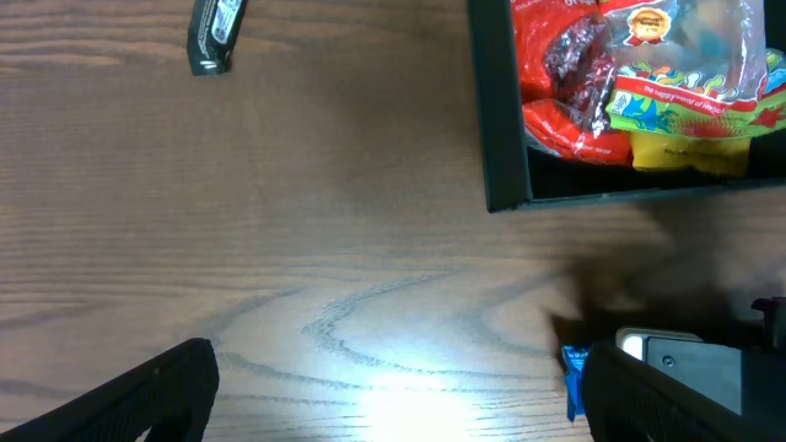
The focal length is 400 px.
Were the photo printed and hung upside down on a wall, which of the yellow packet located at x=665, y=152 or the Oreo packet located at x=214, y=47 would be seen nearer the floor? the Oreo packet
To centre the yellow packet located at x=665, y=152 in a zoomed-in view, which direction should the view window pan, left or right? right
Sweeping the yellow packet located at x=665, y=152 closer to the Oreo packet located at x=214, y=47: fingers go on which side of the yellow packet located at x=665, y=152, right or left, in the camera view? right
Trimming the image from the top edge downward, which of the Oreo packet located at x=214, y=47 or the yellow packet located at x=665, y=152 stays visible longer? the yellow packet
